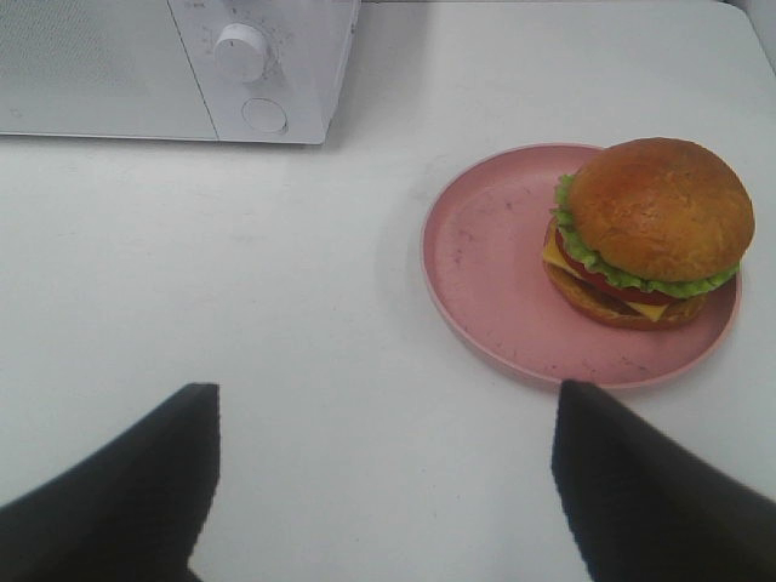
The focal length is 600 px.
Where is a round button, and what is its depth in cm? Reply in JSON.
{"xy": [264, 115], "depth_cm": 49.5}
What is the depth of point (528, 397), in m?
0.383
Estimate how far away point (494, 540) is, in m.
0.335
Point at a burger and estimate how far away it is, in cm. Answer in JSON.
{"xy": [650, 229], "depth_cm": 34.4}
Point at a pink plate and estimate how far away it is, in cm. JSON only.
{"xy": [494, 294], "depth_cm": 42.7}
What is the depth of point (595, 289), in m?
0.379
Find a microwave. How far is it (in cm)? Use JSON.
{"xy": [158, 69], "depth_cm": 47.1}
